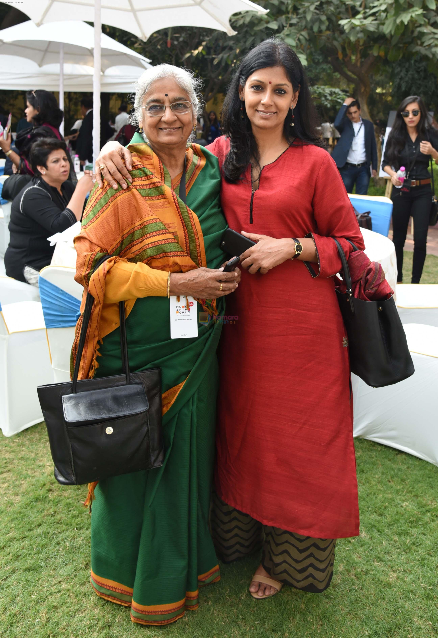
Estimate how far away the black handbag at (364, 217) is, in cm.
462.1
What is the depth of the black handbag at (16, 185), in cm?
477.0
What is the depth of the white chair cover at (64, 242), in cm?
279.3
